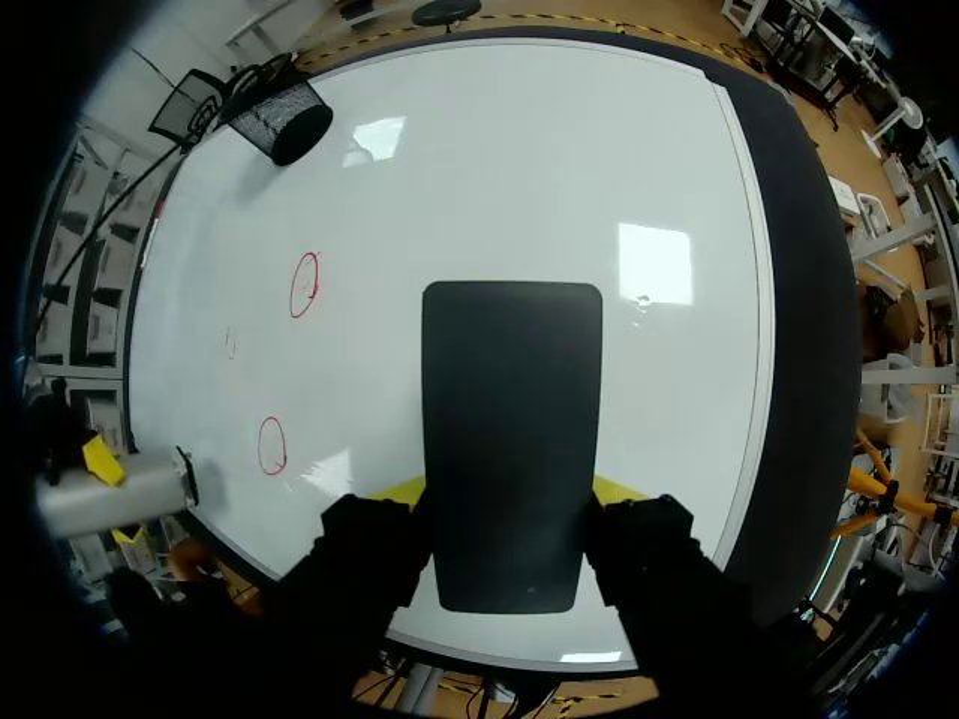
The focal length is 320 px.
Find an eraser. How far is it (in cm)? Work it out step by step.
Position in the image: (510, 435)
Edges: (424, 447), (595, 447)
Apparent span = 595 - 424 = 171 px
Real span ~ 4.8 cm
Distance from the camera = focal length * real span / apparent span = 320 * 4.8 / 171 = 9.0 cm
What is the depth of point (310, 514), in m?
0.197
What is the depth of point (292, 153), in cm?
21.1
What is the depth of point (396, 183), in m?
0.199
